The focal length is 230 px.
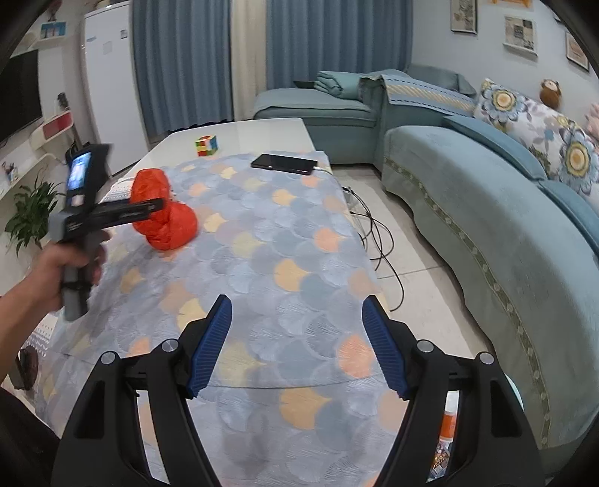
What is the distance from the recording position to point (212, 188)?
0.498 meters

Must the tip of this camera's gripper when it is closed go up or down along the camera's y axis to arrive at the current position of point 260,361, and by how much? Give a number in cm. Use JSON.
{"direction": "down", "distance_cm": 9.3}

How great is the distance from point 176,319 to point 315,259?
0.702 ft

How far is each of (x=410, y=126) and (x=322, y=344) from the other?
1.127 meters

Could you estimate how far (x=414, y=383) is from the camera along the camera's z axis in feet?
0.201

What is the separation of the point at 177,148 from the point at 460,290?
4.116 feet

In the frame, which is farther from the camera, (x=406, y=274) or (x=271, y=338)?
(x=406, y=274)

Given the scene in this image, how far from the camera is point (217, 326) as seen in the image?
0.098 meters

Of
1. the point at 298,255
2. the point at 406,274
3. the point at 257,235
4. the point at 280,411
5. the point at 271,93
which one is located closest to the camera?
the point at 280,411

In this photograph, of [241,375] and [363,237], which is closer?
[241,375]

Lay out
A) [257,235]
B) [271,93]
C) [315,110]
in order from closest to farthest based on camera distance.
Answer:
[257,235] < [315,110] < [271,93]

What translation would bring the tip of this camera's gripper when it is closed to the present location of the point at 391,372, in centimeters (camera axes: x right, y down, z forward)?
(3.6, 1.5, -5.3)

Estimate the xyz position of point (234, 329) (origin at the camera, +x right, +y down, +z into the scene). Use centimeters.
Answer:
(-7.8, 10.3, 25.7)

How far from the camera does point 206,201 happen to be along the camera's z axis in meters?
0.460

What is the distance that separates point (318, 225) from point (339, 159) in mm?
1097

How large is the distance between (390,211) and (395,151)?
0.311 m

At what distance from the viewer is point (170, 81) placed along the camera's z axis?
152.8 centimetres

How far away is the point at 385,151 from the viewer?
44.25 inches

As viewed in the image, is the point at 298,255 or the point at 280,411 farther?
the point at 298,255

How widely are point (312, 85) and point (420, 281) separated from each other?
67.73 inches

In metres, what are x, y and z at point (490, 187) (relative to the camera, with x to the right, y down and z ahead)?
(0.608, -0.178, 0.529)

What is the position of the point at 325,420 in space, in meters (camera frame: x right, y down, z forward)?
(0.026, 0.175, 0.178)

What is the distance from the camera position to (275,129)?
870 mm

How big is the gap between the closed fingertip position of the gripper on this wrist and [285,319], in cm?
15.0

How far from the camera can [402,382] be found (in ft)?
0.214

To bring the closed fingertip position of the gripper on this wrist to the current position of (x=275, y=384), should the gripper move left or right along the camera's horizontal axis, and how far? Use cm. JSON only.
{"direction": "left", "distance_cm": 2.6}

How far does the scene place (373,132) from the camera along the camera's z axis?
1.218m
